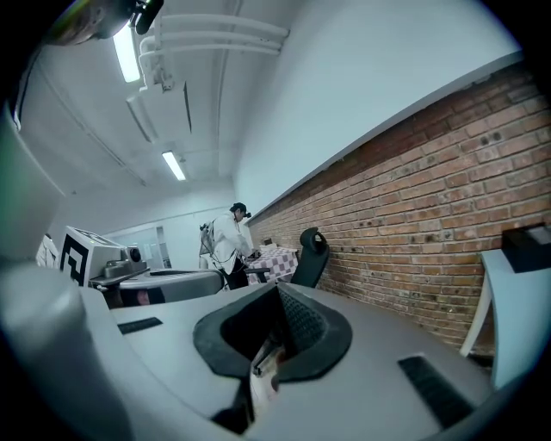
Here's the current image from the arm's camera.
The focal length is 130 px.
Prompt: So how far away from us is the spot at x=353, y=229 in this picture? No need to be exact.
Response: 85 cm

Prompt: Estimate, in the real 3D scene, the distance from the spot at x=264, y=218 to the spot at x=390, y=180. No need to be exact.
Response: 209 cm

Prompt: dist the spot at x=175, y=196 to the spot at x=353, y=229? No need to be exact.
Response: 443 cm

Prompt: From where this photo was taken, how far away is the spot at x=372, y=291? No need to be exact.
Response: 75 cm

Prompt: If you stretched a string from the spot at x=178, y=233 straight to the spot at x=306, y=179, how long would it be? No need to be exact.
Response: 387 cm

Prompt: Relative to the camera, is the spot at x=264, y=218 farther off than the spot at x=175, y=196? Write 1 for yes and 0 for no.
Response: 0

